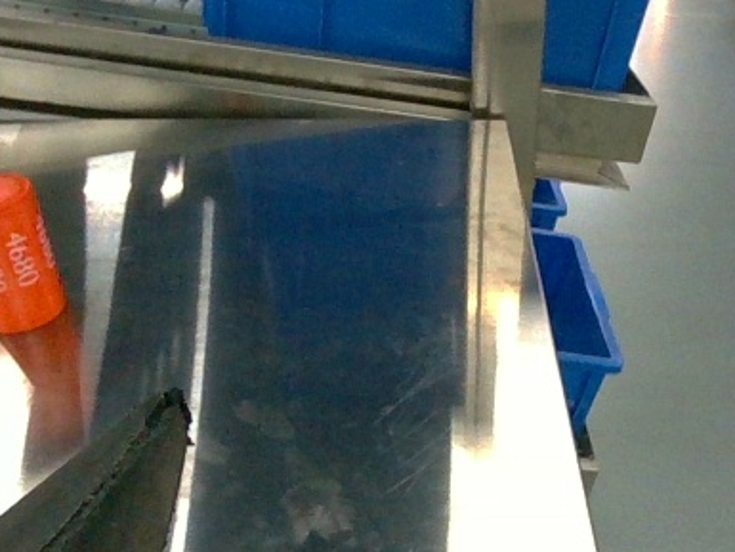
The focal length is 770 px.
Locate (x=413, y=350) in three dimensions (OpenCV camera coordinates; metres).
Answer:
(0.027, 0.043, 0.450)

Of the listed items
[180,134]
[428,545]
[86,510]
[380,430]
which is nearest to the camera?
[86,510]

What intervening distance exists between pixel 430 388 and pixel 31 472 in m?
0.20

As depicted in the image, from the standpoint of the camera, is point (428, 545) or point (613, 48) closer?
point (428, 545)

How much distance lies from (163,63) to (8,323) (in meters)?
0.41

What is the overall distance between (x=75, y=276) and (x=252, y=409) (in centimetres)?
19.1

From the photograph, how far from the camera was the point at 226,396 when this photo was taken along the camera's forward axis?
424mm

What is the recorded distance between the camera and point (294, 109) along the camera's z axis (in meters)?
0.77

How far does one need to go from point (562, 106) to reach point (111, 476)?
0.77 metres

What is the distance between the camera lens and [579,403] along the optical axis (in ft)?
3.65

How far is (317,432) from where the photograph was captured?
1.306ft

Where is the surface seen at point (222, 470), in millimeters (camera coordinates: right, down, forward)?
(-69, 94, 378)

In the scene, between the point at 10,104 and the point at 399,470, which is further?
the point at 10,104

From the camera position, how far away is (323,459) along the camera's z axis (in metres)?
0.38

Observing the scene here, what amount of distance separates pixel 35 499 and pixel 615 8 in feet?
2.60

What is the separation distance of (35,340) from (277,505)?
20.3cm

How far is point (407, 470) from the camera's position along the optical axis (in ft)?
1.23

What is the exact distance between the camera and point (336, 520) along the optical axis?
1.149 feet

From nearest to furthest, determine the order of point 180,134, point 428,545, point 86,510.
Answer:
1. point 86,510
2. point 428,545
3. point 180,134

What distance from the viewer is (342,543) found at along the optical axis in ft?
1.12

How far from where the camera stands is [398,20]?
2.611 ft

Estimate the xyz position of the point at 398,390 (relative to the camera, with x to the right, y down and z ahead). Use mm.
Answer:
(17, 62, 421)
